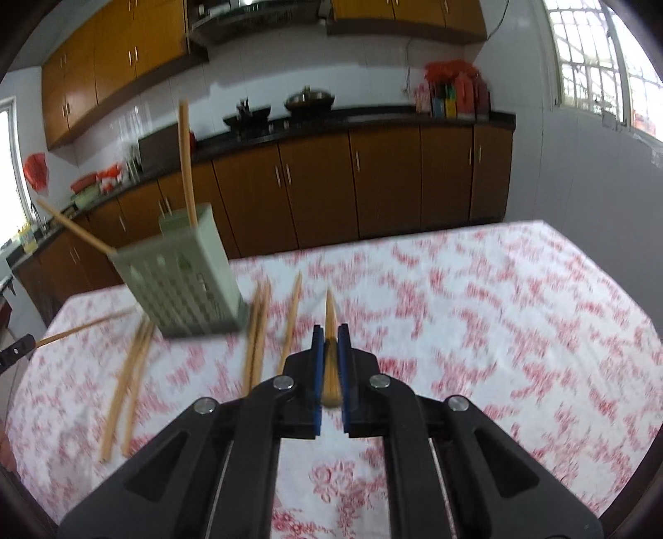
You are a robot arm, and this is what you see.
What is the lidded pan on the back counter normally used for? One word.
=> Cooking
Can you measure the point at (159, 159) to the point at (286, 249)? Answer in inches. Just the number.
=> 51.2
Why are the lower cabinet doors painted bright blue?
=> They aren't blue; they're brown.
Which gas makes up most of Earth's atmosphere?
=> Nitrogen
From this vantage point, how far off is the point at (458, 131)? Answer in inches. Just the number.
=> 48.3
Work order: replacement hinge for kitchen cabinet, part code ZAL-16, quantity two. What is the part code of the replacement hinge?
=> The part code of the replacement hinge is ZAL-16.
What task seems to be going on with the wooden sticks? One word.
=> Sorting
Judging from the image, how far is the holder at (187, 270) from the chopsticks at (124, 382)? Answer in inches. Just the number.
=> 7.5
